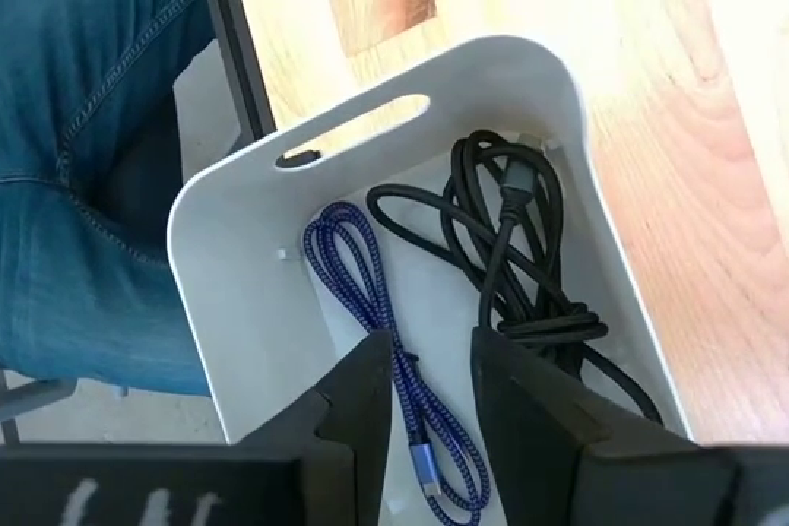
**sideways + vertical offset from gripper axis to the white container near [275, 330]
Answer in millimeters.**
Left 55 mm and down 37 mm

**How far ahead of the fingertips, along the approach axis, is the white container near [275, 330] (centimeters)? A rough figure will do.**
8 cm

